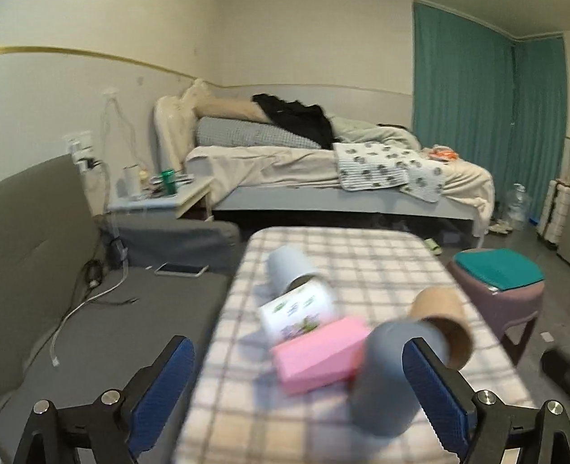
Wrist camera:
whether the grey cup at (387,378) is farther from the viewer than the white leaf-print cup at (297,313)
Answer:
No.
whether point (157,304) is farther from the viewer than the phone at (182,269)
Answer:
No.
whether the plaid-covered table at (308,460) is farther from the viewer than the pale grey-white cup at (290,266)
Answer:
No.
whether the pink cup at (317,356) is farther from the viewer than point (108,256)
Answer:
No.
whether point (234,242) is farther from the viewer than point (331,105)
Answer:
No.
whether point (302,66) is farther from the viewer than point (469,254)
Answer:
Yes.
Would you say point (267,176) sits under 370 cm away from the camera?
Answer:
Yes.
